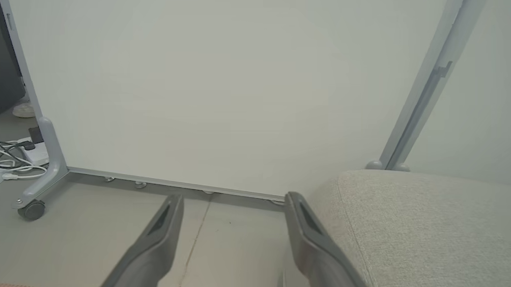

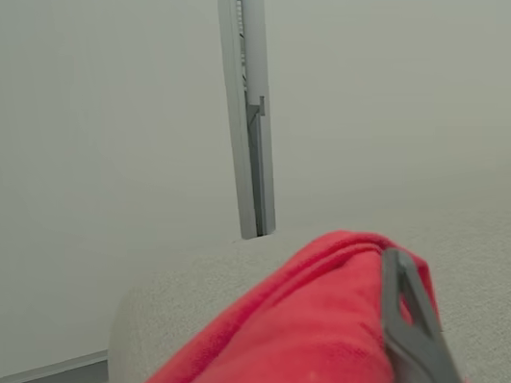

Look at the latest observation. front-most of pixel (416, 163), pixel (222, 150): pixel (222, 150)
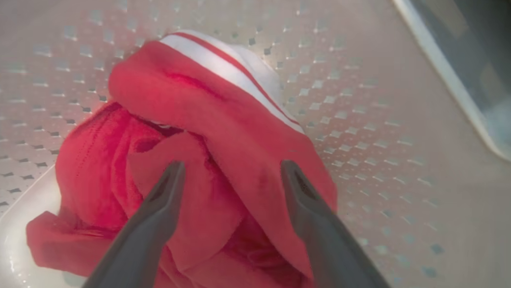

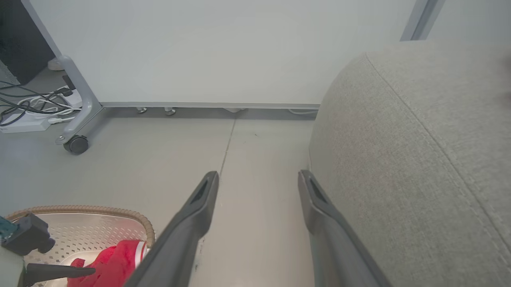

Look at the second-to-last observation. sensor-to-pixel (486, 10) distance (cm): 26
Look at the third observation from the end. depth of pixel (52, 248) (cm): 85
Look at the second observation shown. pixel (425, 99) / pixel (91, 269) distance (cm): 73
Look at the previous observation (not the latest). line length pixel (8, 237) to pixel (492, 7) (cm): 50
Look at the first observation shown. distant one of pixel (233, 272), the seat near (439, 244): pixel (233, 272)
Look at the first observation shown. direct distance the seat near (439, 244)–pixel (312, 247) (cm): 27
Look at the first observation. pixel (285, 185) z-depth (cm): 77
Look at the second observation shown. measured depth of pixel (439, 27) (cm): 95
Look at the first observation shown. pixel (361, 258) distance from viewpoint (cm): 28
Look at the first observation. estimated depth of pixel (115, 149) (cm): 71
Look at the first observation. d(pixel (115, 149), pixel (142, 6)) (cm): 40
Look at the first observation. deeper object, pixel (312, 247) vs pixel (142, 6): pixel (142, 6)
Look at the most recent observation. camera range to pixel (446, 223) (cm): 13
